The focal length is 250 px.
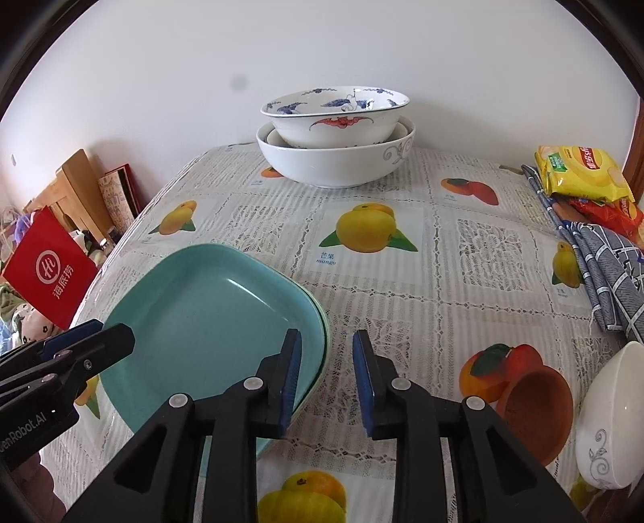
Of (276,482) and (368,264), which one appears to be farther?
(368,264)

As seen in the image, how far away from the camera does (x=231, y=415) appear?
0.197 feet

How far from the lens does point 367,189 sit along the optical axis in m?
0.280

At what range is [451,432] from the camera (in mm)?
62

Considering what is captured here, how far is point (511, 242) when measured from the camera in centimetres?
21.3

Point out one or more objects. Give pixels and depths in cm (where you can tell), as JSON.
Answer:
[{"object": "folded checked cloth", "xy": [604, 266]}, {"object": "fruit-print lace cloth", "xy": [403, 250]}, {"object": "blue-patterned bowl", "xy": [334, 115], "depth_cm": 19.5}, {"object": "large white bowl", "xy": [334, 159], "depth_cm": 22.0}, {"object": "brown bowl", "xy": [539, 414]}]

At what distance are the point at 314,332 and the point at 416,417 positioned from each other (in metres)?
0.092

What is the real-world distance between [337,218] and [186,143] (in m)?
0.441

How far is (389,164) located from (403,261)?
0.353 feet

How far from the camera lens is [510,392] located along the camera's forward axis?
10.7 centimetres

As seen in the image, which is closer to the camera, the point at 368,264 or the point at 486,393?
the point at 486,393

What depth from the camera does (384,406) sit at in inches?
2.82

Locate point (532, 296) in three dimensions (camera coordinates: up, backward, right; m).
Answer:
(-0.020, -0.173, 0.192)

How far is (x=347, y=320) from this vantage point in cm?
18.1

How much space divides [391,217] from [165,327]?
23.1 centimetres

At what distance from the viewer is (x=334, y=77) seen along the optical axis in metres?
0.306

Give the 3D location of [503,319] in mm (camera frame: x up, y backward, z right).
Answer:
(-37, -165, 146)
